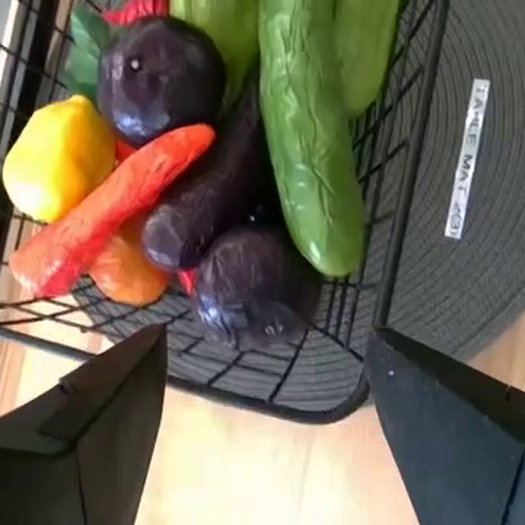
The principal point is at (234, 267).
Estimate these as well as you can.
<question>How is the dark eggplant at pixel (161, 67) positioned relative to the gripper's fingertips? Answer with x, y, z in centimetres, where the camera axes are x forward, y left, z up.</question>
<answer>(10.6, 4.3, 11.0)</answer>
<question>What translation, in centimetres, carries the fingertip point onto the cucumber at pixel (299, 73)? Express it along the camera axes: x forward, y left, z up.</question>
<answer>(9.1, -1.8, 10.1)</answer>
